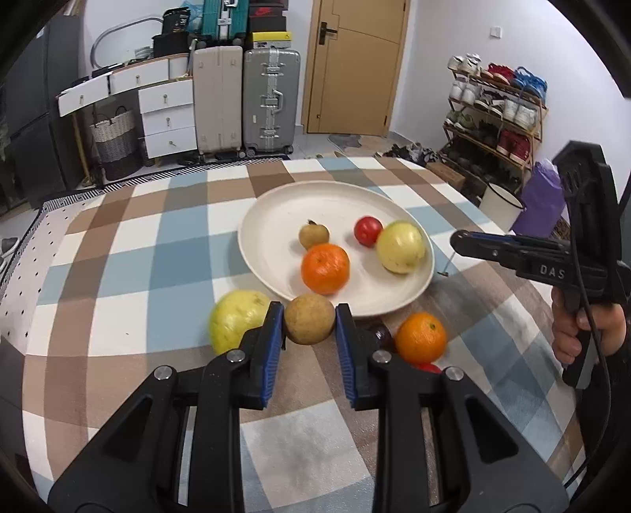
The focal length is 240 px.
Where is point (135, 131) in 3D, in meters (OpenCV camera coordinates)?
(-1.164, -0.772, 1.179)

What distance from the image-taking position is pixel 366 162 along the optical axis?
45.1 centimetres

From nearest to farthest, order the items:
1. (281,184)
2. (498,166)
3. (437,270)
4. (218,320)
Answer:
(218,320) < (437,270) < (281,184) < (498,166)

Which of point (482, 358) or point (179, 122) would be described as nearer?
point (482, 358)

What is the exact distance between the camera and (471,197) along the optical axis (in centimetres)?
129.0

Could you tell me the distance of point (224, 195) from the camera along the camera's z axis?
315 mm

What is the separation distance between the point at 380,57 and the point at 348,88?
1.576 feet

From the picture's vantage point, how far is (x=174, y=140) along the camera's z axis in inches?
49.76

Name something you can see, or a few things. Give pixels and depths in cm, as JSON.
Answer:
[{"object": "tan longan", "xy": [310, 319], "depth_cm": 10.4}, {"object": "desk", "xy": [130, 253], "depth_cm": 21.9}]

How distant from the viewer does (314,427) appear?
0.416 feet

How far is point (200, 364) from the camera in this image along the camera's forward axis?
150 mm

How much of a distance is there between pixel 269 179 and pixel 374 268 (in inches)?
8.54

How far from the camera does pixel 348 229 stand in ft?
0.91

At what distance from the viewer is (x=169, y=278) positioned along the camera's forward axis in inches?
8.04

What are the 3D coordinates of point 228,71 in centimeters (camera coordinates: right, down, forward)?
(-46.7, -102.6, 108.4)

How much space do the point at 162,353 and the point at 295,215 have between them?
8.20 inches

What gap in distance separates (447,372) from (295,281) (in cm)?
16.4

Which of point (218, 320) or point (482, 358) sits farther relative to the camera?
point (482, 358)
